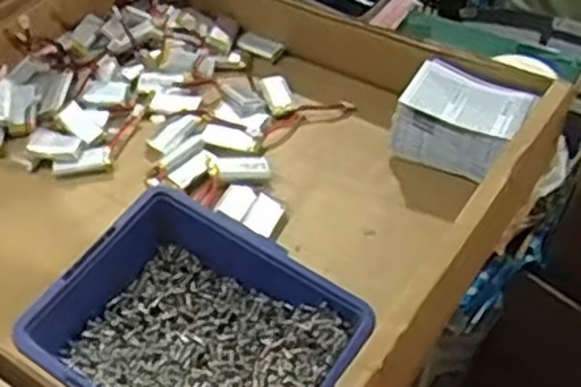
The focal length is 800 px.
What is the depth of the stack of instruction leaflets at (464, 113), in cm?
51.7
